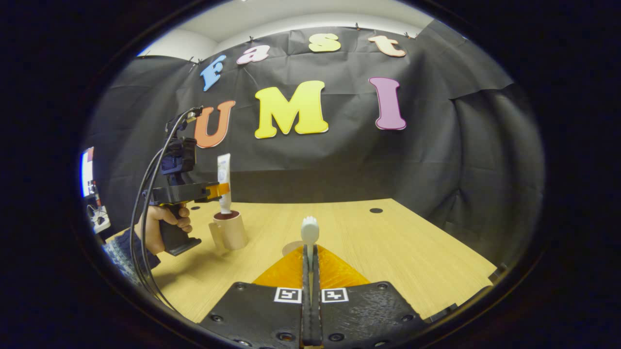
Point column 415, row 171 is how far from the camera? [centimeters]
63.8

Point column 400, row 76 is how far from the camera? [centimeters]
53.9

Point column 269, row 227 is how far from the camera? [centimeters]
47.4

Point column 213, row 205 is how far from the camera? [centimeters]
68.1

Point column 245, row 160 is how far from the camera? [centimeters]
72.5

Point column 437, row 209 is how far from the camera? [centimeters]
63.0

